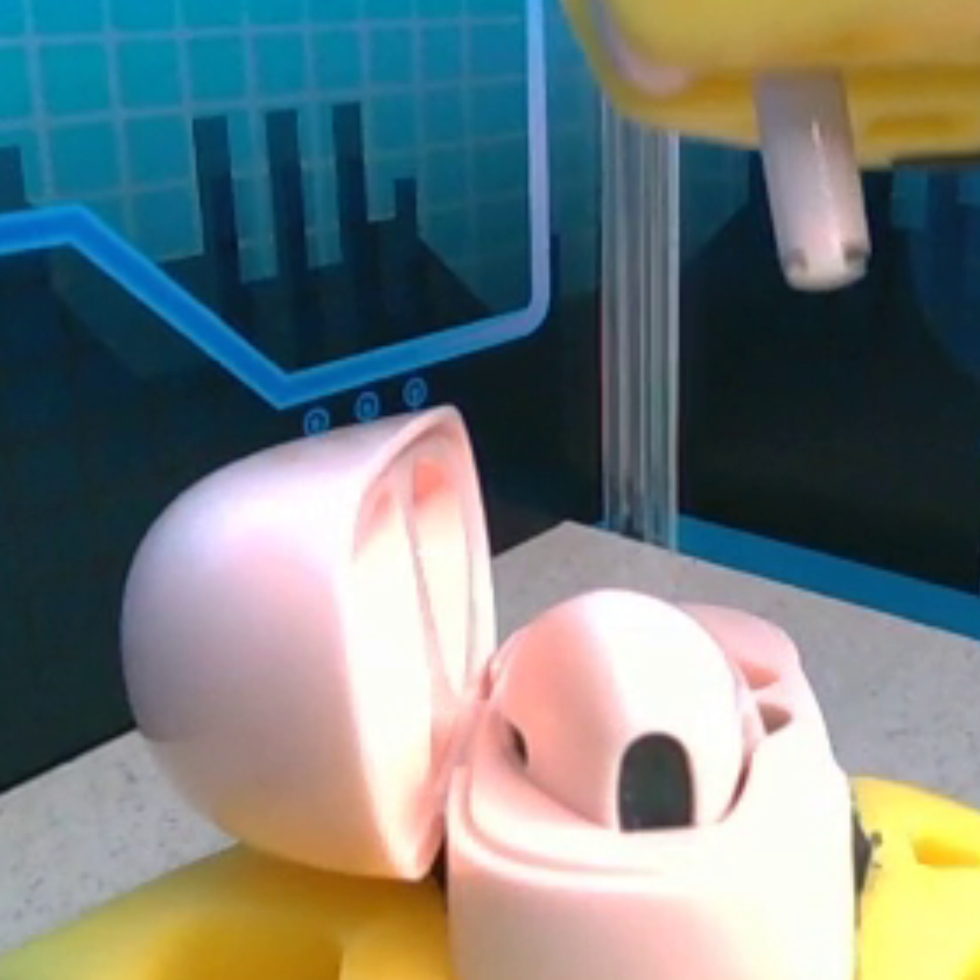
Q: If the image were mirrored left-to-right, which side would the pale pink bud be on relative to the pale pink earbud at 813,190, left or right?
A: right
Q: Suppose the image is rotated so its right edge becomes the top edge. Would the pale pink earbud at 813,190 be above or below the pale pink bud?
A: above
